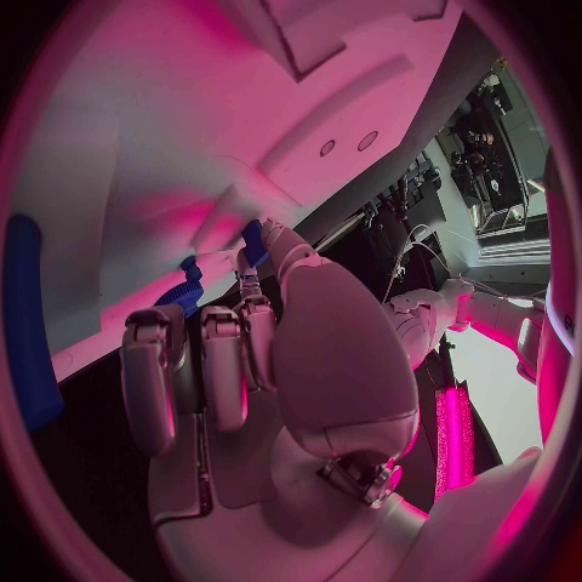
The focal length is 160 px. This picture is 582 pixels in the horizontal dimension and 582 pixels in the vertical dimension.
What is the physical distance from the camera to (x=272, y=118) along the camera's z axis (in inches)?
2.39

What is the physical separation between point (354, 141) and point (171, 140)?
0.396 feet

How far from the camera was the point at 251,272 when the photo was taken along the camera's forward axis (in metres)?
0.13

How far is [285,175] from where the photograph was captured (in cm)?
9.6

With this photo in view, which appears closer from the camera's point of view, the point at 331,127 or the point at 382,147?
the point at 331,127

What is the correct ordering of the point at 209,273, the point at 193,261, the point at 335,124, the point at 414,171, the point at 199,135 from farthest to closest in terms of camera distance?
the point at 414,171, the point at 209,273, the point at 193,261, the point at 335,124, the point at 199,135

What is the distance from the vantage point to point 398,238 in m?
1.19

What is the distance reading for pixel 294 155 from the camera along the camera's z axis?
3.30 inches

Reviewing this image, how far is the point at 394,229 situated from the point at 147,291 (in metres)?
1.56

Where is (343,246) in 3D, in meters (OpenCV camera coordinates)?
(0.902, -0.565, 2.446)

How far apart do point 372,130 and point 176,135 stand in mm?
131

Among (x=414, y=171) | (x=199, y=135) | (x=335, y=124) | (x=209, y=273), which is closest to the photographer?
(x=199, y=135)

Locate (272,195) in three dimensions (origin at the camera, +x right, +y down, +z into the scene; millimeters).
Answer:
(-11, -59, 117)

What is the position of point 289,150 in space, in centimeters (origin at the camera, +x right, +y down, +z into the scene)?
(0.2, -6.3, 7.9)

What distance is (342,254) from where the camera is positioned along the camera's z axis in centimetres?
245.6

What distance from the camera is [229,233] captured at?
0.12 metres

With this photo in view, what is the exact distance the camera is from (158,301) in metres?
0.13

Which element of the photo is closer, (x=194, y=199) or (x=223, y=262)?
(x=194, y=199)

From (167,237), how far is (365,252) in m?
2.63

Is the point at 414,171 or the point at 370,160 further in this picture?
the point at 414,171

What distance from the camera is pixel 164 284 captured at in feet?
0.40

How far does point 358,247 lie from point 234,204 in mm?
2598

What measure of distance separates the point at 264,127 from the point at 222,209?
4.6cm
